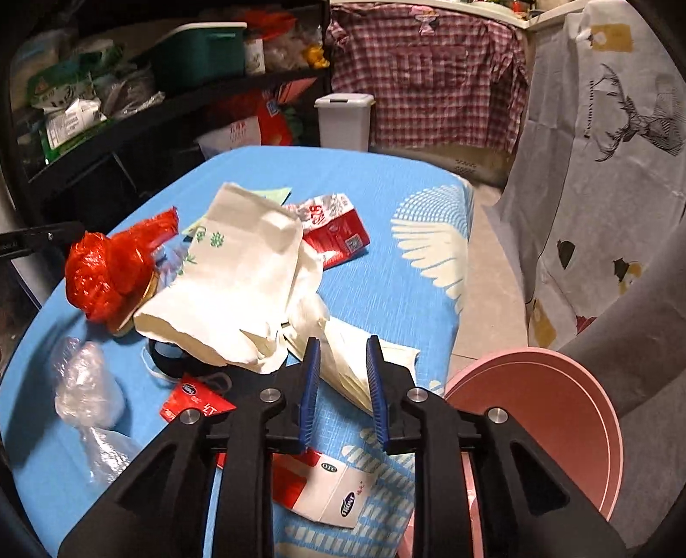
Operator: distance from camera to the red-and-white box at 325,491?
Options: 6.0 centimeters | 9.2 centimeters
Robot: 9.2 centimeters
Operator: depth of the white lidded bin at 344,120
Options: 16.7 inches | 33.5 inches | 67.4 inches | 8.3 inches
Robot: 33.5 inches
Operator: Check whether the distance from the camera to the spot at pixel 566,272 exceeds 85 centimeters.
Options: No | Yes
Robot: No
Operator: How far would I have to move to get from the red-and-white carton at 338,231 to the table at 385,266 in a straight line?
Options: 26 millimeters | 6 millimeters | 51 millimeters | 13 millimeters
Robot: 51 millimeters
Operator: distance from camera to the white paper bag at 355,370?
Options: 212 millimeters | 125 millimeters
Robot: 125 millimeters
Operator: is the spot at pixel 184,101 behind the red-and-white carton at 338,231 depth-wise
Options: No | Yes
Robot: Yes
